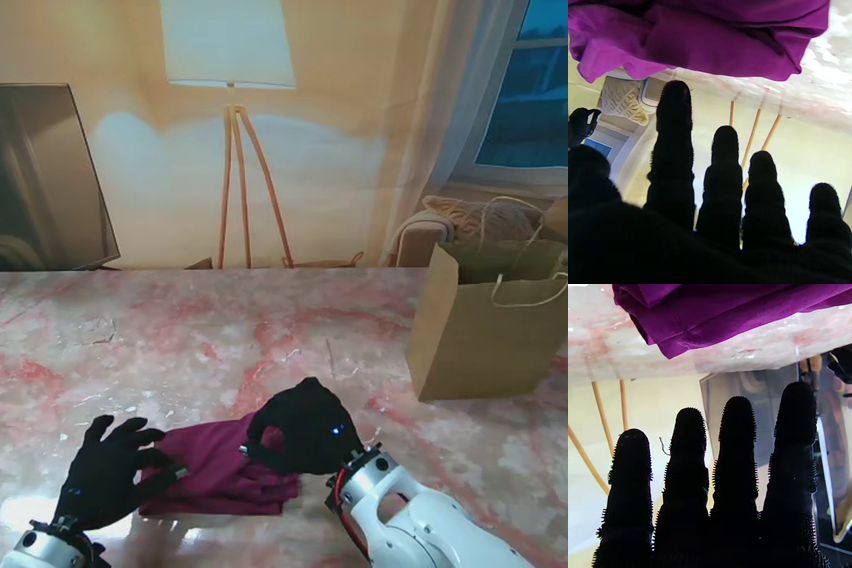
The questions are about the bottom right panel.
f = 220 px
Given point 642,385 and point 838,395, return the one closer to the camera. point 642,385
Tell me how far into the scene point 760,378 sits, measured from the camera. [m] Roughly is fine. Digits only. 0.89
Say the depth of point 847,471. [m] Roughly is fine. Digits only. 1.59
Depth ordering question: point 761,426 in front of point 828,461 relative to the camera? Yes.
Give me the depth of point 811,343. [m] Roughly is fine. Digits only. 0.55
